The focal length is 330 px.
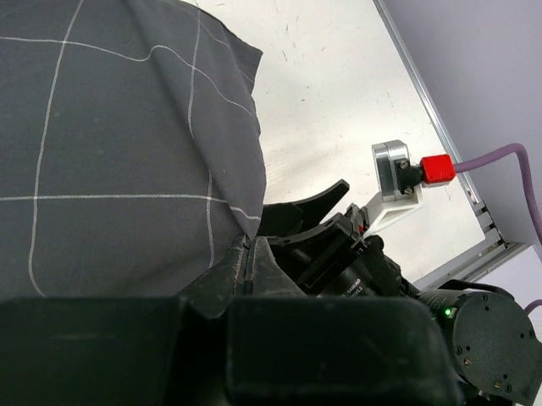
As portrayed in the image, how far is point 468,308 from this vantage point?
18.9cm

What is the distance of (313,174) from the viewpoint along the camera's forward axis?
0.454 metres

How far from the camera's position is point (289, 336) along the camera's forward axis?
0.106 feet

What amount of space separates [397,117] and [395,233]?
0.179 metres

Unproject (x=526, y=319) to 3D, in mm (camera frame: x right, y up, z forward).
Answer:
(154, -69, 197)

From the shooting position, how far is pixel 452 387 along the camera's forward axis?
3.0cm

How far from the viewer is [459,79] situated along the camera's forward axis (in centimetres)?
51.7

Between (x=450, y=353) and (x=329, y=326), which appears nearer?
(x=329, y=326)

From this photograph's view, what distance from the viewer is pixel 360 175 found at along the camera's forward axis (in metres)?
0.474

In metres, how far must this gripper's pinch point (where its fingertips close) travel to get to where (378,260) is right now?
0.111

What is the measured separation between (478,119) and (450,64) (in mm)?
97

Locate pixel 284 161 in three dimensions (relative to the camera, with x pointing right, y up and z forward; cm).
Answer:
(2.3, 5.6, 44.5)

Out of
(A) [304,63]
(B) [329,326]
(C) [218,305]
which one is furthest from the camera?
(A) [304,63]

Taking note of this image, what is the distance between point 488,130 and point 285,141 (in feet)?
1.062

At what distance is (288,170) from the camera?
44.4 cm

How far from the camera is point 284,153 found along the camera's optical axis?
44.6 centimetres

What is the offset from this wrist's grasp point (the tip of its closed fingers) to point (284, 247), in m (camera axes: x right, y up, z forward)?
(0.016, -0.012, 0.075)

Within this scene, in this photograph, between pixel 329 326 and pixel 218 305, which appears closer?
pixel 329 326

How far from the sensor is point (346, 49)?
502mm

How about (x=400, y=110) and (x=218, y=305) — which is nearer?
(x=218, y=305)

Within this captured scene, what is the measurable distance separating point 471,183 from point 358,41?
300mm

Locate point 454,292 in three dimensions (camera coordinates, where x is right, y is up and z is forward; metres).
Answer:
(0.118, -0.056, 0.209)

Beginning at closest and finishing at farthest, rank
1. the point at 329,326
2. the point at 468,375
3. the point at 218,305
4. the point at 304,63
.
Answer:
the point at 329,326, the point at 218,305, the point at 468,375, the point at 304,63

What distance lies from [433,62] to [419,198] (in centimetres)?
42.1

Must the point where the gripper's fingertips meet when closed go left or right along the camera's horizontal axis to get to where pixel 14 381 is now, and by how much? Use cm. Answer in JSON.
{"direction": "left", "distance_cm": 1.8}

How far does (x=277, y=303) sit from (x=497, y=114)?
1.926ft

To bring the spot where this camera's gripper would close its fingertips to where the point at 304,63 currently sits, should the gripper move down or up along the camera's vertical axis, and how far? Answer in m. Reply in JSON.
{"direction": "up", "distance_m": 0.218}
